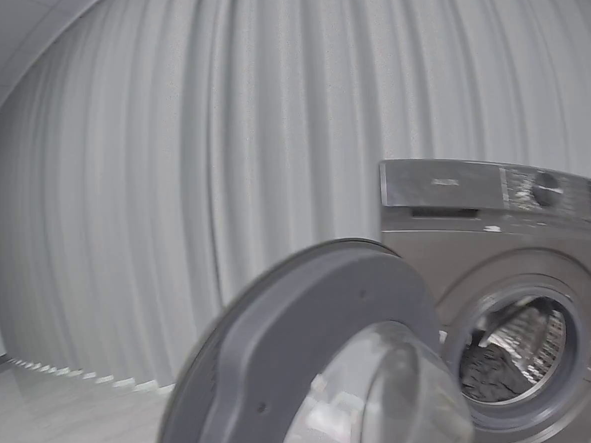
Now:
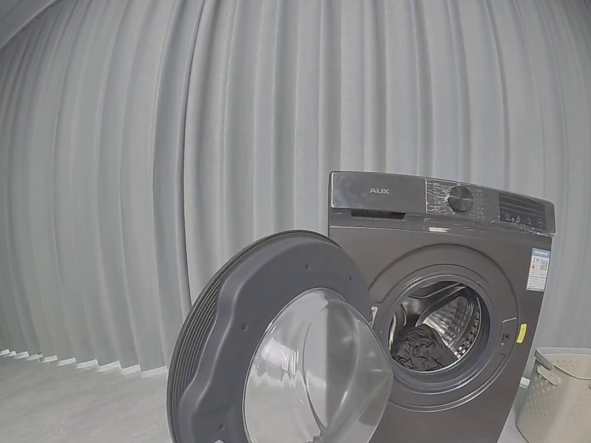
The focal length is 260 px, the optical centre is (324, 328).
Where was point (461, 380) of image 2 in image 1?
[541, 413]
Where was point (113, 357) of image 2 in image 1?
[149, 376]
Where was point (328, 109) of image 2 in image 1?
[364, 99]
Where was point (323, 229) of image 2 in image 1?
[374, 235]
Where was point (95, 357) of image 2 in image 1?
[131, 375]
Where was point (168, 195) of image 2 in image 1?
[197, 206]
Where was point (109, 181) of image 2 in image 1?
[136, 196]
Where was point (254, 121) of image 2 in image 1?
[283, 119]
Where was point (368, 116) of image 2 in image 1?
[410, 104]
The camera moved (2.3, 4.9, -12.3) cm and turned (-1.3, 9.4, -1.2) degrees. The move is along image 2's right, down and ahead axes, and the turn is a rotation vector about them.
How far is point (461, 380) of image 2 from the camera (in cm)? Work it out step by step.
In image 1: (541, 413)
Lens distortion: too large to triangulate
Depth ≈ 67.6 cm
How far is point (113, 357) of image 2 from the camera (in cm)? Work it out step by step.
In image 1: (149, 376)
Lens distortion: too large to triangulate
Depth ≈ 129.9 cm
